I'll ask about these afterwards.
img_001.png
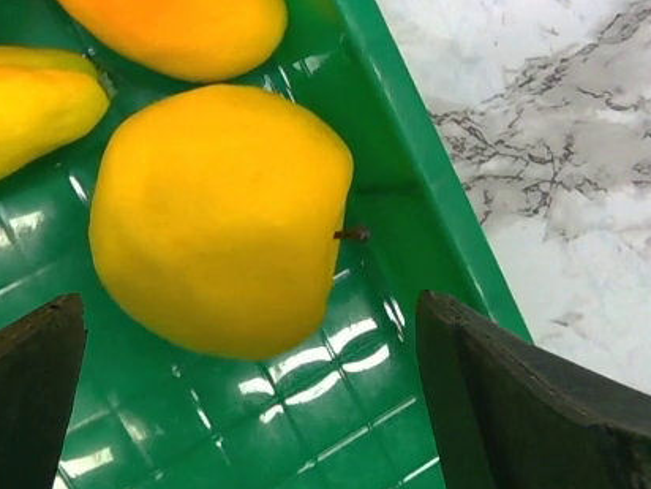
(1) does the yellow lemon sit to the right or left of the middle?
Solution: left
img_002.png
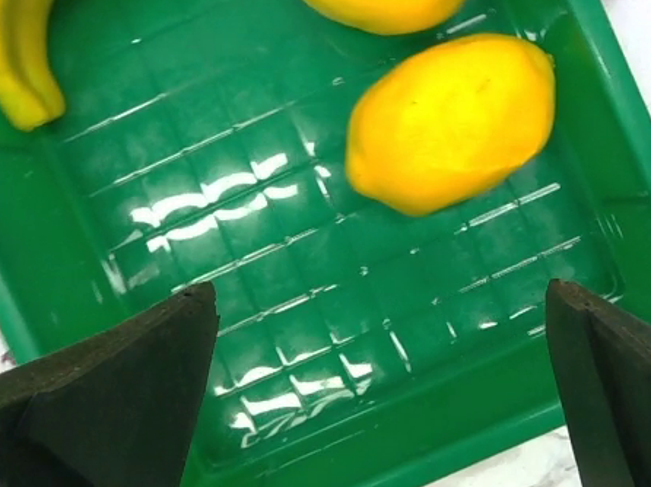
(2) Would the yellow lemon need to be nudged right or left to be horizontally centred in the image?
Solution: left
